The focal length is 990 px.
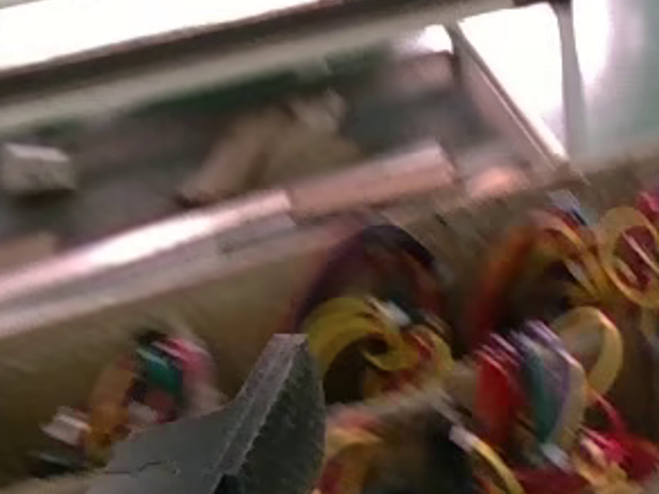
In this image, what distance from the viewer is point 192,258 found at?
1.450m

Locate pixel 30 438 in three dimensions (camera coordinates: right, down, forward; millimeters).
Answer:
(-124, 83, 457)

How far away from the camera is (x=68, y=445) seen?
39.8 cm

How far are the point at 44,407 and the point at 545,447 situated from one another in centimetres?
24.0

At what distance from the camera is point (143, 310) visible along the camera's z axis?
0.446 meters

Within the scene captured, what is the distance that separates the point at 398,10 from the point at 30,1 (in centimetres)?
37.5

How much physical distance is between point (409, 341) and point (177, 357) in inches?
3.62

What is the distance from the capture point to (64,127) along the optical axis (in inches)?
73.24

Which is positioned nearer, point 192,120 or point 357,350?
point 357,350

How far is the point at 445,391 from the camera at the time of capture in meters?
0.363

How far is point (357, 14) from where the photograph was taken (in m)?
1.122

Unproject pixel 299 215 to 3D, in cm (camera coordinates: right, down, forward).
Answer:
(-3.7, -4.4, 147.8)

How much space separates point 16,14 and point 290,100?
65.1 centimetres

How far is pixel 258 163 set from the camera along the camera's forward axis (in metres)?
1.631

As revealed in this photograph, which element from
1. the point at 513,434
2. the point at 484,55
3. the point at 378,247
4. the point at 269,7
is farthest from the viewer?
the point at 484,55

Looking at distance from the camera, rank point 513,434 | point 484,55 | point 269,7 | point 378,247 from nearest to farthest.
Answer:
point 513,434, point 378,247, point 269,7, point 484,55

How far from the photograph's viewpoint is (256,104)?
1800 mm

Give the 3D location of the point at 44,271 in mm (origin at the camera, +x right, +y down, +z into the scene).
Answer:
(-379, 38, 1486)

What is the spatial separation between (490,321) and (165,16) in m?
0.776

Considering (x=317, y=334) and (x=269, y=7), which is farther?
(x=269, y=7)

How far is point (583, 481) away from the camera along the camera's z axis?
30.0 centimetres

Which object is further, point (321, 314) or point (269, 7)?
point (269, 7)

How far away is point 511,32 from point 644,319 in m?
1.536
